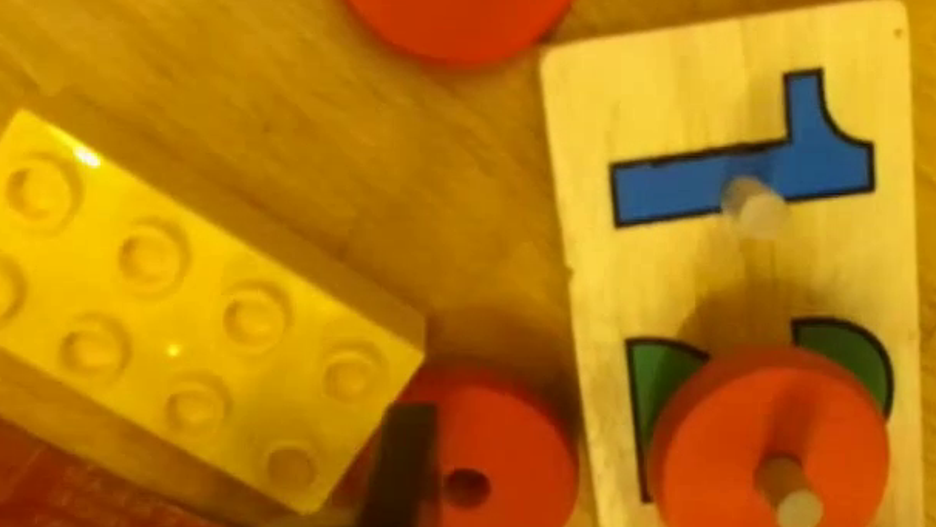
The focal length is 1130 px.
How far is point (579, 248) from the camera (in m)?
0.162
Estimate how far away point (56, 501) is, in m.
0.167
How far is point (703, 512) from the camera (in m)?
0.166
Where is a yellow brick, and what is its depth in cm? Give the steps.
Location: (162, 302)
Edges: (117, 412), (236, 201)
Size in the image = sqrt((236 - 117)^2 + (412 - 201)^2) = 242 px
Real size: about 3.4 cm
Distance = focal length * real size / size in the image = 1130 * 3.4 / 242 = 15.9 cm
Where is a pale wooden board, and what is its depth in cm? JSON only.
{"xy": [657, 93], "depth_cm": 15.7}
